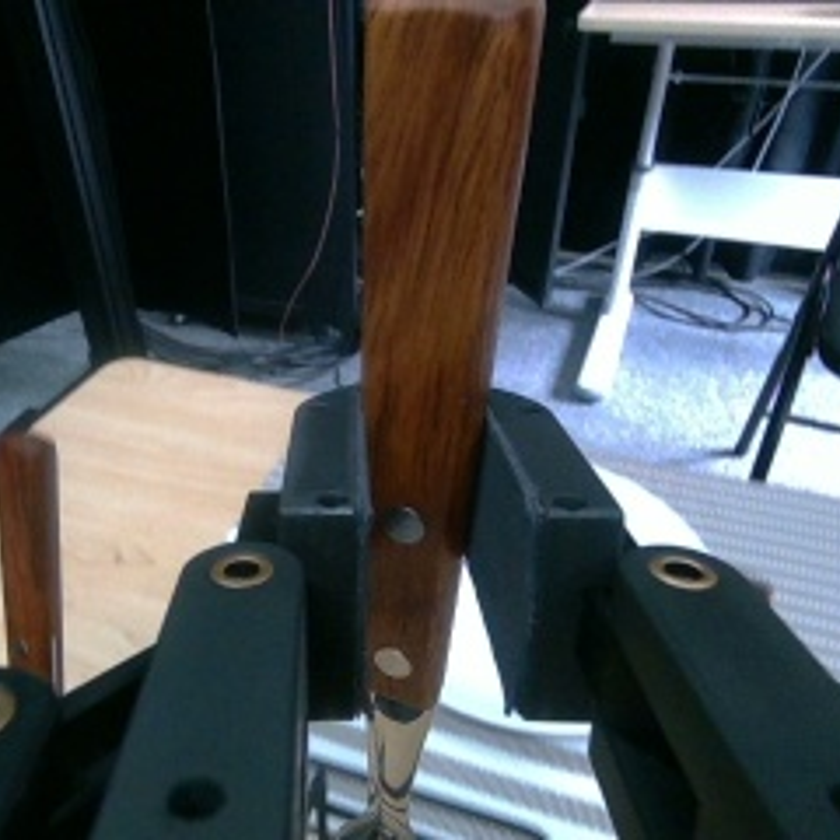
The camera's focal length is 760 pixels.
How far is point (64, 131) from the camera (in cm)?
130.6
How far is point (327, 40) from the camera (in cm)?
132.1
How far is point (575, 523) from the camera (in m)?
0.07
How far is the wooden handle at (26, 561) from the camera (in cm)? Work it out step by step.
True span ≈ 1.4 cm
Edges: (0, 562), (56, 560)
Apparent span = sqrt((56 - 0)^2 + (562 - 560)^2) = 56 px
Depth = focal length * true span / apparent span = 760 * 1.4 / 56 = 19.0 cm
